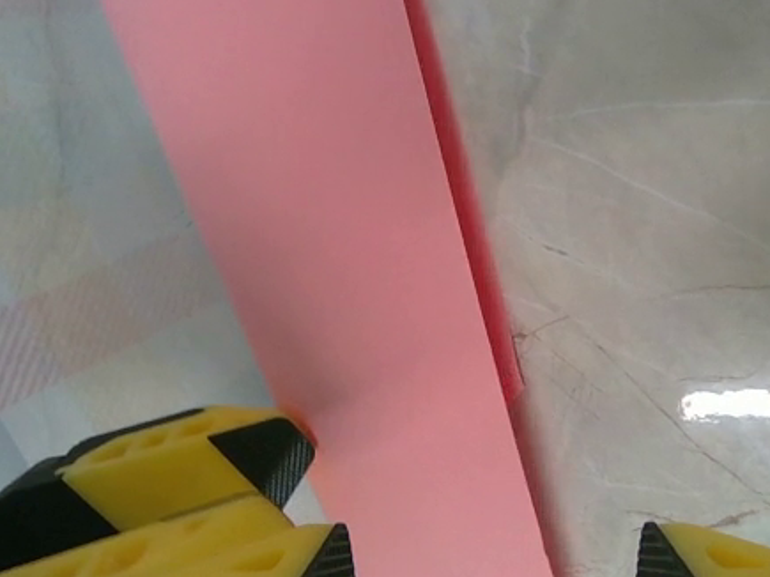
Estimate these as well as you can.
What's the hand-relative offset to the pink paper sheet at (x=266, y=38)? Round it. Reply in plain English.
Reaching the pink paper sheet at (x=266, y=38) means the fingers travel 5cm to the left, 6cm up and 10cm forward.

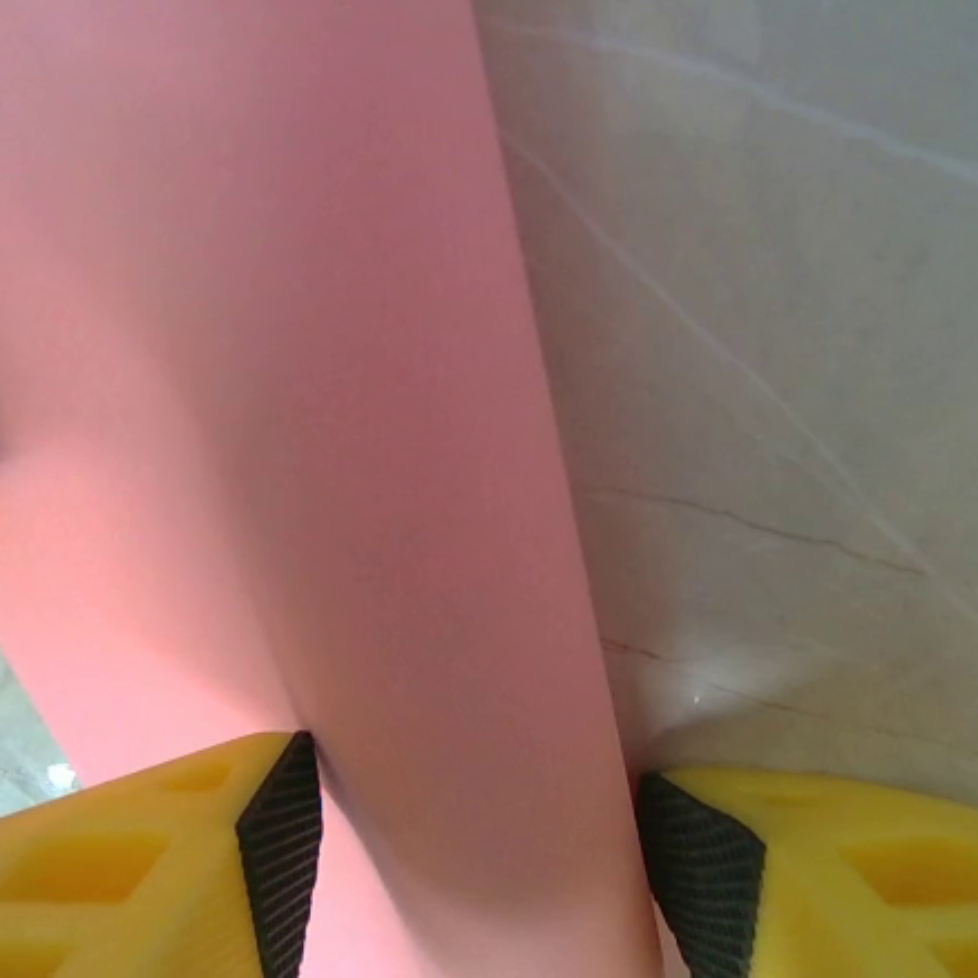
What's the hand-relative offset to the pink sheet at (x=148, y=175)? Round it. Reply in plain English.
Reaching the pink sheet at (x=148, y=175) means the fingers travel 3cm to the left, 6cm up and 0cm back.

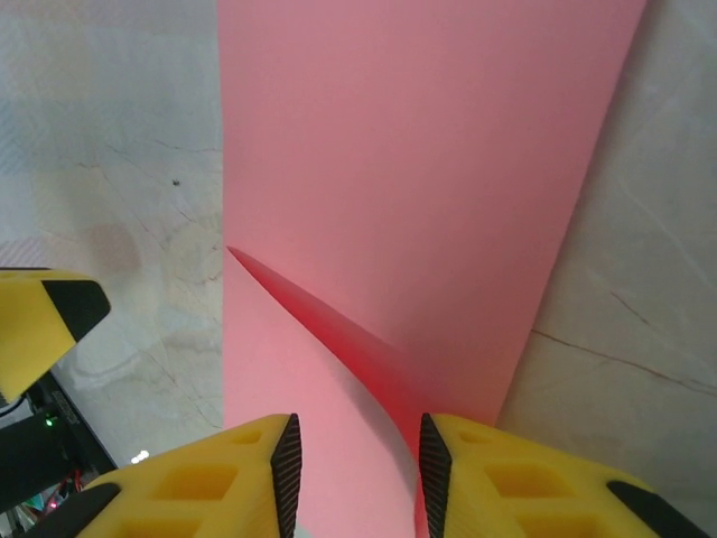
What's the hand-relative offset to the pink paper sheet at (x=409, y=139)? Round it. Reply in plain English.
Reaching the pink paper sheet at (x=409, y=139) means the fingers travel 1cm to the right, 6cm up and 2cm forward.

